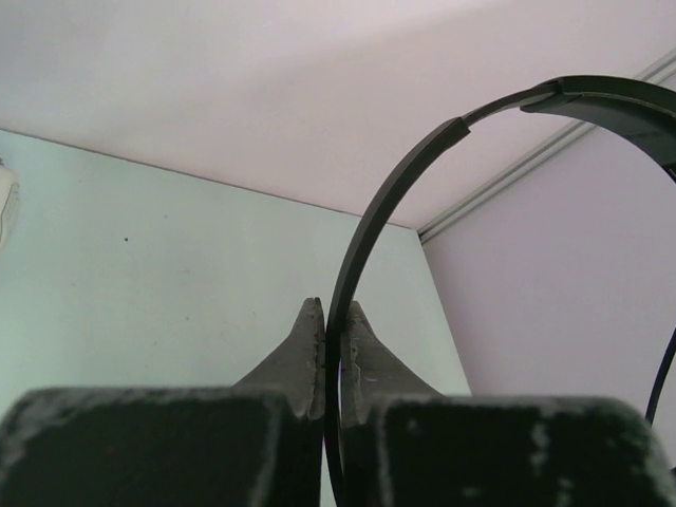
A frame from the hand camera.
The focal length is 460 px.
point 164,324 depth (from camera) - 591 mm.
point 213,324 camera distance - 635 mm.
Euclidean point 310,293–point 464,311 - 406 mm.
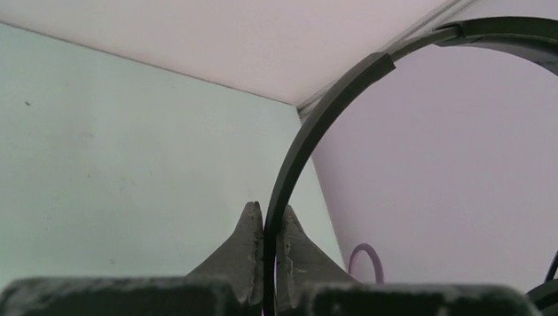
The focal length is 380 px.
point 42,252 depth (from camera) - 485 mm.
point 27,40 camera distance - 599 mm.
Euclidean point 42,252–point 87,245 - 57 mm.
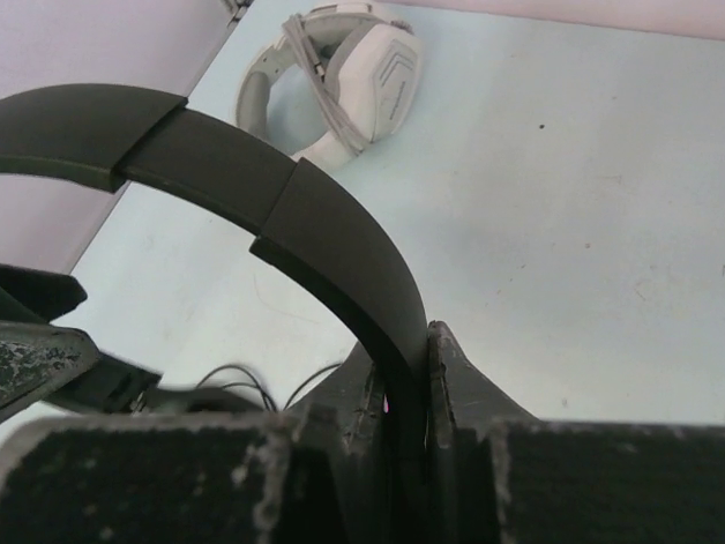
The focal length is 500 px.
point 568,133 depth (from camera) - 458 mm.
point 469,223 camera distance - 456 mm.
Euclidean point 238,208–point 717,83 - 517 mm.
